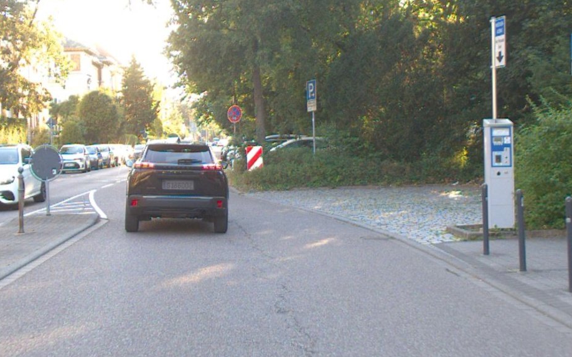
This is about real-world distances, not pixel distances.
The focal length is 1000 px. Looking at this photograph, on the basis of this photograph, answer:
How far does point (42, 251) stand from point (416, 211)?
33.7 ft

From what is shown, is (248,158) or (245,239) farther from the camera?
(248,158)

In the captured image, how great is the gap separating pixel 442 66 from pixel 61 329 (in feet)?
82.3

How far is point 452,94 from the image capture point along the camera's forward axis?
31944 mm

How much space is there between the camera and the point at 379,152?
3285 centimetres

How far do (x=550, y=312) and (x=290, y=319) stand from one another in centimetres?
251

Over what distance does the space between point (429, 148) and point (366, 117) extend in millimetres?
2480

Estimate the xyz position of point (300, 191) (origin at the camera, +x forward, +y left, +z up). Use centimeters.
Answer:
(3032, -45, -37)

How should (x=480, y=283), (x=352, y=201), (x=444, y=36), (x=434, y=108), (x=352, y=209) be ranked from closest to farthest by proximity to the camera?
(x=480, y=283) → (x=352, y=209) → (x=352, y=201) → (x=444, y=36) → (x=434, y=108)

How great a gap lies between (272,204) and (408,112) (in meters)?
9.36

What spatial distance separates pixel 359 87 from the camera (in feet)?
105

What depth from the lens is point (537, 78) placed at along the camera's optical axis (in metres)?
26.0

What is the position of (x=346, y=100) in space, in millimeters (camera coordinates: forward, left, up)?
(32325, -1944, 2389)

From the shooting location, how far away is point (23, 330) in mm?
8072

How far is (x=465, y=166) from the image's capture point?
32.2 metres

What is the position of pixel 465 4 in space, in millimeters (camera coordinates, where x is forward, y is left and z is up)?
(28888, -5163, 4784)

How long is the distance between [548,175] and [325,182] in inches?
631

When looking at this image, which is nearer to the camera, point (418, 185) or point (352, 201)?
point (352, 201)

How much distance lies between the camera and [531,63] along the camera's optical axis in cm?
2523

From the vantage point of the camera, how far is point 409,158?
33.3m

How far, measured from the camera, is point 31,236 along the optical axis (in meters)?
15.8

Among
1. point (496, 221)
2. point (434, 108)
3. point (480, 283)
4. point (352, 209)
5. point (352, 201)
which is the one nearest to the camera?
point (480, 283)
